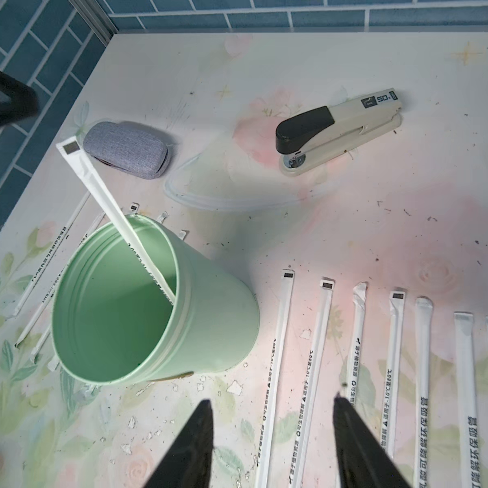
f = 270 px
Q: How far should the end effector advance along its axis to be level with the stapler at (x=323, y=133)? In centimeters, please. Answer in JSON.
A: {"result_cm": 27.5}
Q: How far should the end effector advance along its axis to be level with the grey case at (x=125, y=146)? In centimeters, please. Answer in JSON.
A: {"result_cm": 37.0}
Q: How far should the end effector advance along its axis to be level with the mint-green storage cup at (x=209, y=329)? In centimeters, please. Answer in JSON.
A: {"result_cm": 10.0}
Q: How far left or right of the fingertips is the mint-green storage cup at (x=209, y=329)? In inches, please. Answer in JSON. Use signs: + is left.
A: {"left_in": 1.7}
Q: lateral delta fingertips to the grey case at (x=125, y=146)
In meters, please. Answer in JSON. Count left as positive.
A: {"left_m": 0.214}
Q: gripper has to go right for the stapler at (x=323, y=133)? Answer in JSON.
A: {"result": true}
